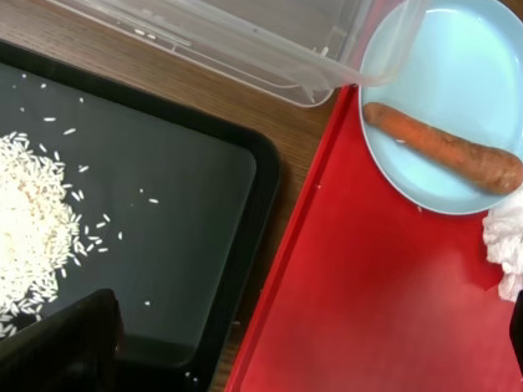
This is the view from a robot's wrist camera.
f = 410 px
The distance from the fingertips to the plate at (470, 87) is 12 inches.
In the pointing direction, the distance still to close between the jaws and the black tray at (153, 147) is 7 inches.
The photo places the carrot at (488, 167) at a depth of 13 inches.
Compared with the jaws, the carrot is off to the right.
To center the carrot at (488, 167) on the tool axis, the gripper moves 5 inches to the right and 3 inches down.
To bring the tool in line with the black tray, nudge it left.
